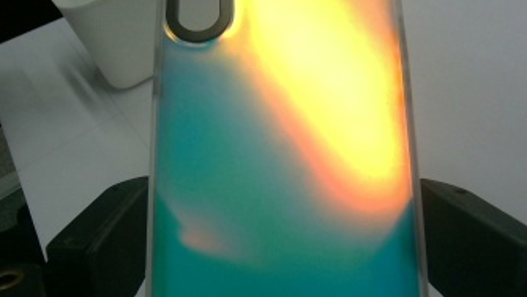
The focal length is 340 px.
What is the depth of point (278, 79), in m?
0.089
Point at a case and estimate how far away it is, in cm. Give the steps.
Pixel: (287, 228)
Opposite edges: (149, 181), (418, 181)
Size in the image = 418 − 149 = 269 px
True size ≈ 6.7 cm
Distance = focal length × true size ÷ size in the image = 340 × 6.7 ÷ 269 = 8.5 cm
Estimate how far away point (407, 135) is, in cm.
8.8
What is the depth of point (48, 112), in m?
0.352
